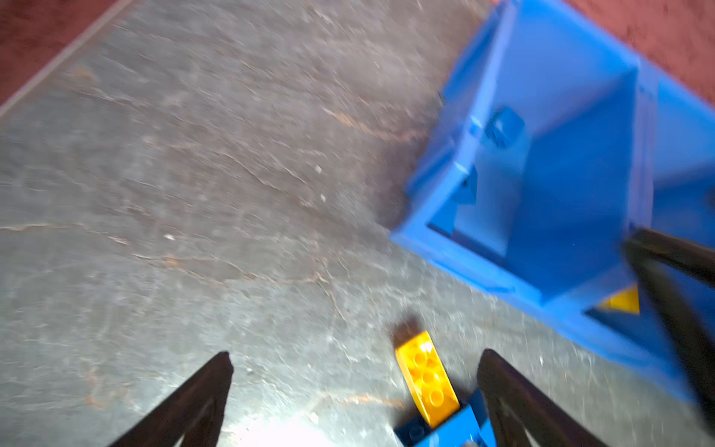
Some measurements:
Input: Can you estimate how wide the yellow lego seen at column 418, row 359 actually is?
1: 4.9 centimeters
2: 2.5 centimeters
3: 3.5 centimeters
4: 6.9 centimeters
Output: 3
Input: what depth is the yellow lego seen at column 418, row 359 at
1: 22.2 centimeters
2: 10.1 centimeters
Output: 1
